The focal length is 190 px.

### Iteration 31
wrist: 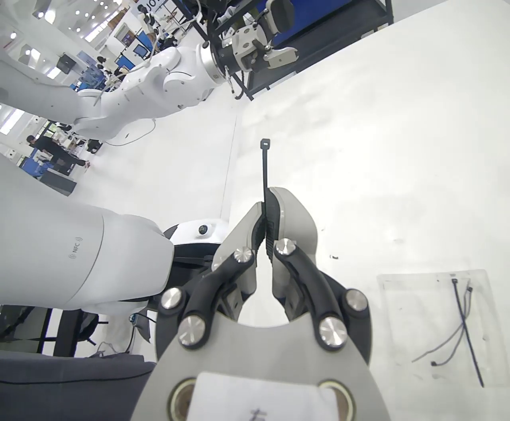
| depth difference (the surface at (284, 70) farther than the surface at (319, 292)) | 995 mm |
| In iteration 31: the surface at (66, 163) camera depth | 3162 mm |

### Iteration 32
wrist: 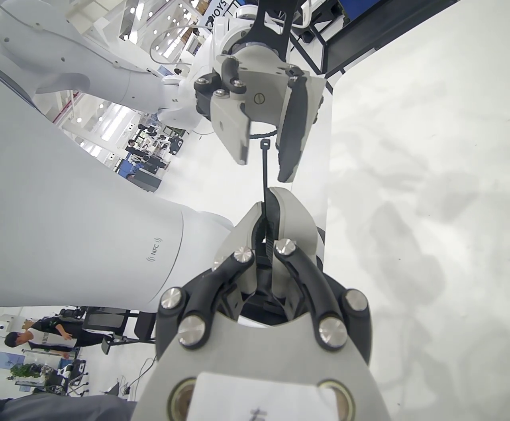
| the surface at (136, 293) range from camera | 303 mm |
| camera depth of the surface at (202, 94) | 125 mm |
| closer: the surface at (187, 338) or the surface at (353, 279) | The surface at (187, 338) |
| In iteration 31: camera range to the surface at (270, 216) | 117 mm |
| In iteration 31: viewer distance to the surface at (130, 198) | 2391 mm |

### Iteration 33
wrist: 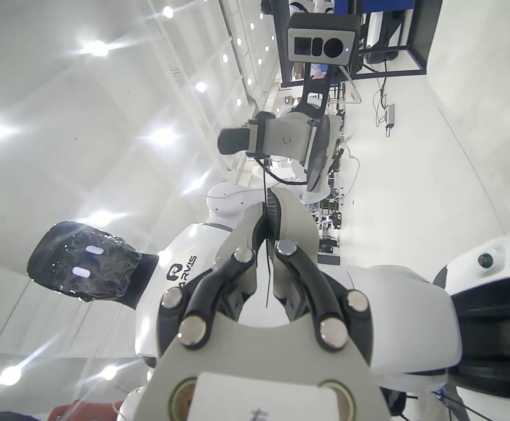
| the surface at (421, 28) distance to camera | 848 mm |
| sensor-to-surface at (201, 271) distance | 362 mm |
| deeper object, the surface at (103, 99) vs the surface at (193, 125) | The surface at (193, 125) |
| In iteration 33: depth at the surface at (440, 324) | 299 mm |
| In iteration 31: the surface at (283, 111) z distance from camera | 443 mm |
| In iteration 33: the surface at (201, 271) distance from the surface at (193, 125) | 4869 mm |
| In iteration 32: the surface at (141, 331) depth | 1474 mm |
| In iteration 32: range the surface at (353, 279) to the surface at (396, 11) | 1230 mm |
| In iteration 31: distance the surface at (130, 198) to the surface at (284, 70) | 2347 mm |
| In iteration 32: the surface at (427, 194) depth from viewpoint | 210 mm |
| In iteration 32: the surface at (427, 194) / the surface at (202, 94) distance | 254 mm |
